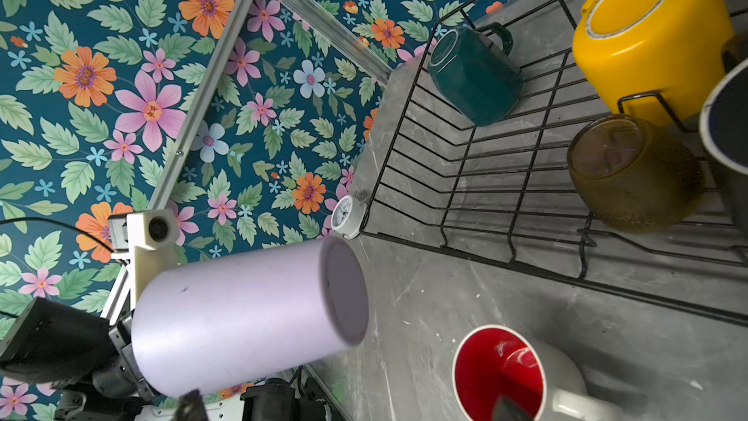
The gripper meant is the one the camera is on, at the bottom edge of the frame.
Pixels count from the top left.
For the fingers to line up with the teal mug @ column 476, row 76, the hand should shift 16.4 centimeters right.
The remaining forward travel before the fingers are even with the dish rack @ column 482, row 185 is 36.4 centimeters.
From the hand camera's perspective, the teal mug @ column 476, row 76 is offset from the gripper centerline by 8.0 centimeters up.
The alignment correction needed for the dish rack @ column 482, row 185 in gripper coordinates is 19.6 centimeters right and 5.2 centimeters down.
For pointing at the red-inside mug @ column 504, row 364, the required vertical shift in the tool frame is down.
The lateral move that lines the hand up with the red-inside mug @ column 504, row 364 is 16.7 centimeters right.
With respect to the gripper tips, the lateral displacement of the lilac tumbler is 5.7 centimeters left.
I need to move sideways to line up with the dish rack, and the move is 19.6 centimeters right.
